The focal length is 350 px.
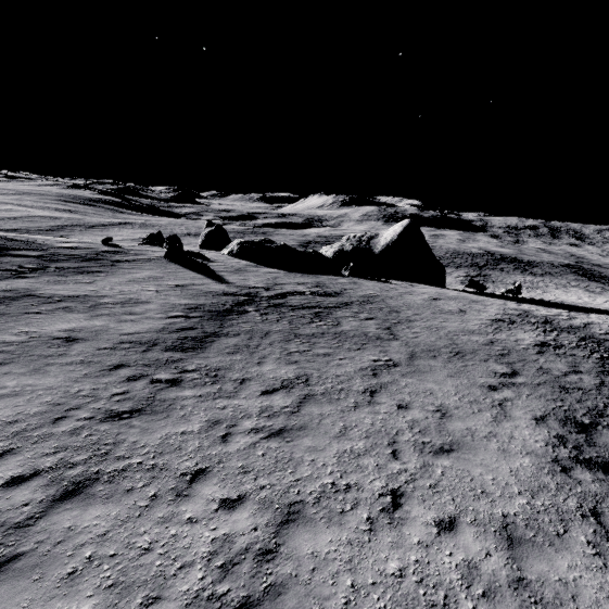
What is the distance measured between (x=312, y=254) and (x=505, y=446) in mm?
27497

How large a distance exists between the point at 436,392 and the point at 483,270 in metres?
67.1

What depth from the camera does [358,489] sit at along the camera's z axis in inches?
281

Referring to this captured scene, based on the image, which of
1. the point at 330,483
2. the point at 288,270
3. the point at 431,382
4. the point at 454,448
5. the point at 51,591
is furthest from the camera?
the point at 288,270

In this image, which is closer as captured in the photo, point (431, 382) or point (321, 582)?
point (321, 582)

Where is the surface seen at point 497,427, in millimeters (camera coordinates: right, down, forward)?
(5520, 3513, 9648)

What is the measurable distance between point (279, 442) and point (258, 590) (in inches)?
134

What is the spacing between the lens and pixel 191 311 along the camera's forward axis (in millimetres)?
16831

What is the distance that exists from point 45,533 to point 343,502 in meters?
5.15

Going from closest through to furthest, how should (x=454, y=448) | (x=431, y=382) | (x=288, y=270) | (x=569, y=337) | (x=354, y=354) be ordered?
(x=454, y=448) → (x=431, y=382) → (x=354, y=354) → (x=569, y=337) → (x=288, y=270)

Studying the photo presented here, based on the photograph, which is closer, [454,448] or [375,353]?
[454,448]

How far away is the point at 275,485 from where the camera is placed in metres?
7.08

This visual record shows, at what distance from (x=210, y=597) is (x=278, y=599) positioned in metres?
0.99

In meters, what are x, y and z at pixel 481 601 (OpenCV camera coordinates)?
(2.71, 4.55, 5.12)

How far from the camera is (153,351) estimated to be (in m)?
12.6

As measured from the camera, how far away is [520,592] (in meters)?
5.28

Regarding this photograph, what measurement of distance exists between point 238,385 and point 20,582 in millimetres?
6275

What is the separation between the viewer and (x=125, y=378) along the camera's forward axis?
10.7 metres

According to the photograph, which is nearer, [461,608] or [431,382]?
[461,608]

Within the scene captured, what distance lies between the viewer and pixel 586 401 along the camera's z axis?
1151 centimetres

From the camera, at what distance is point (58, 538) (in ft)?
18.8

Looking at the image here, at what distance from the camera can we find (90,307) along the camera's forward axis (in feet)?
52.6

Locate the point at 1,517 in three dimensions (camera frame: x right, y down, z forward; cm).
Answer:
(-517, 365, 604)
